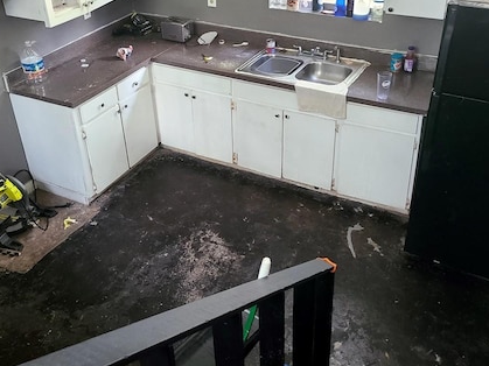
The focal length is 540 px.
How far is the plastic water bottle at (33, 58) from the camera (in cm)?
347.7
